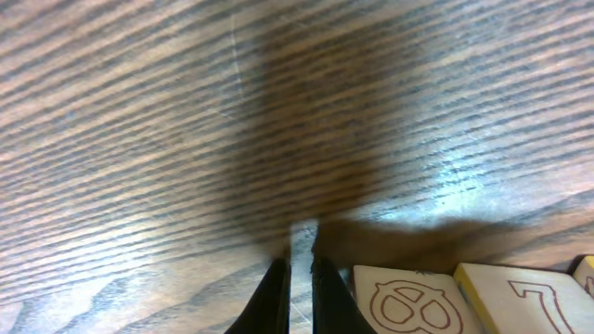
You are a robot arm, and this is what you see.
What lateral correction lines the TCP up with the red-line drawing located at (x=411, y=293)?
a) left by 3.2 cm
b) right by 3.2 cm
b) right by 3.2 cm
